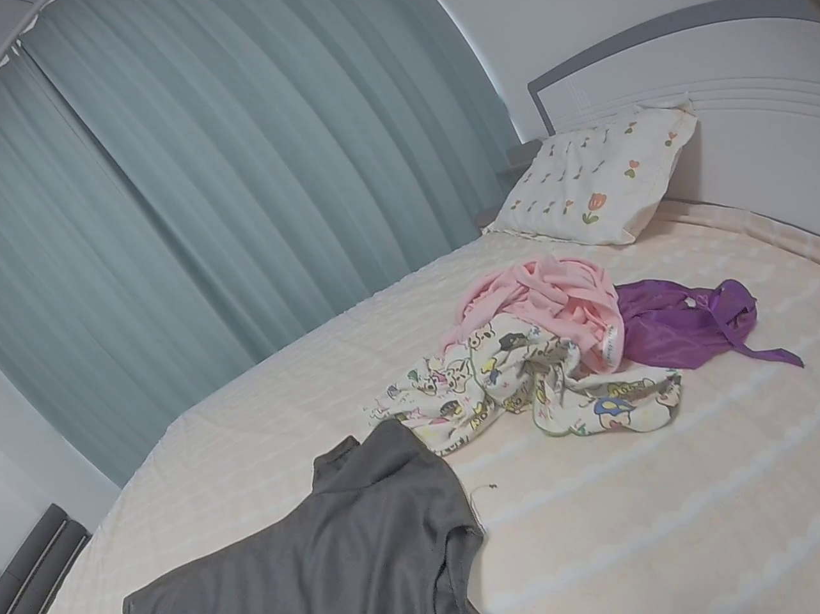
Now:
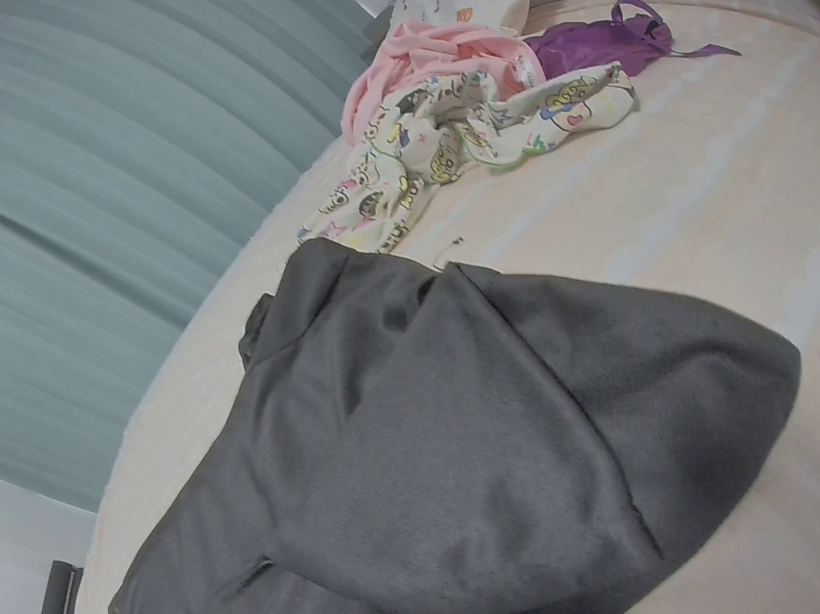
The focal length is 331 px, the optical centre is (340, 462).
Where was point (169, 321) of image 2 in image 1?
[246, 347]
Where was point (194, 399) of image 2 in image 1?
[256, 460]
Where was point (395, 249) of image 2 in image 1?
[452, 456]
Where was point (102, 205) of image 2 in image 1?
[227, 222]
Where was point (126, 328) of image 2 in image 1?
[205, 336]
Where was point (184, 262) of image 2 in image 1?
[278, 301]
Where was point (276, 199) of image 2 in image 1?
[378, 278]
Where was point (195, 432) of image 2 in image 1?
[252, 497]
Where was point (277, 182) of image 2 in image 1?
[384, 264]
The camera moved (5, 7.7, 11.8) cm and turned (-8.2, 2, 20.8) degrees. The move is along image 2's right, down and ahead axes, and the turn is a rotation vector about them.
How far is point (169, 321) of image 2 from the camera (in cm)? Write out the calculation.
Match in image 1: (246, 347)
Lens distortion: too large to triangulate
Estimated depth ~ 142.0 cm
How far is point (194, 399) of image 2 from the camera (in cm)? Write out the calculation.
Match in image 1: (256, 460)
Lens distortion: too large to triangulate
Estimated depth ~ 53.2 cm
